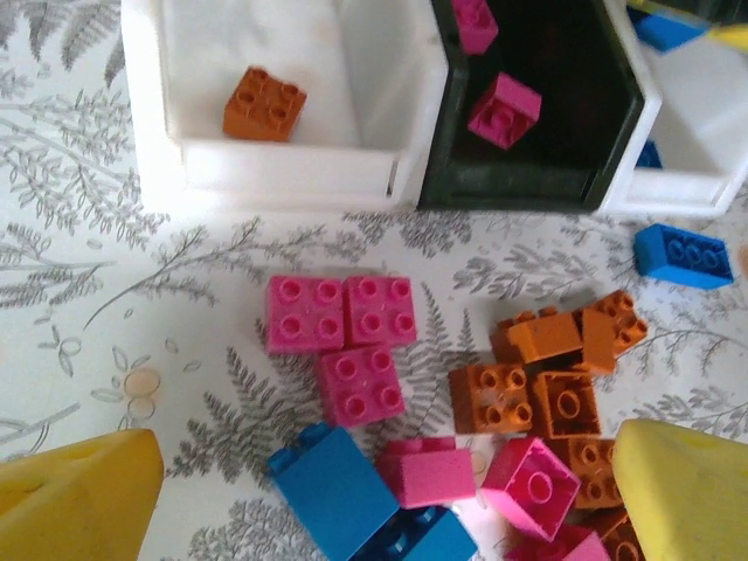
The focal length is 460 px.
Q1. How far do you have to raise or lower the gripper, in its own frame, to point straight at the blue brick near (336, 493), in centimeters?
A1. Down 6.9 cm.

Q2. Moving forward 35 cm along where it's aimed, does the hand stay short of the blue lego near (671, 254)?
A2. Nope.

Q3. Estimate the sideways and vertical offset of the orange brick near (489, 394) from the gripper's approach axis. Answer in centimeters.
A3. Right 5.0 cm; down 7.0 cm.

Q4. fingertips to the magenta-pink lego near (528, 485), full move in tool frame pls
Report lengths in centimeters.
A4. Right 6.6 cm; down 9.9 cm; forward 7.3 cm.

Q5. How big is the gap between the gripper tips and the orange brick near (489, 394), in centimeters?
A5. Approx. 13.2 cm.

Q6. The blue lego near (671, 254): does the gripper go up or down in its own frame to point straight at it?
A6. Down.

